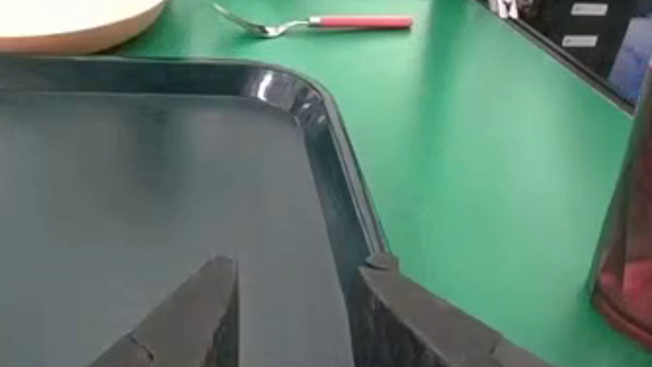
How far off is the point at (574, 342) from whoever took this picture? Around 33.1 centimeters.
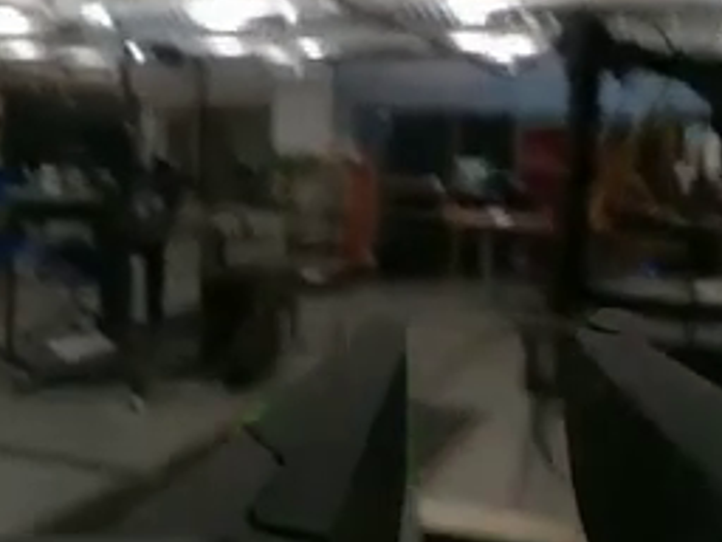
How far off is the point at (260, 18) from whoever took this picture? Around 530.9 centimeters.
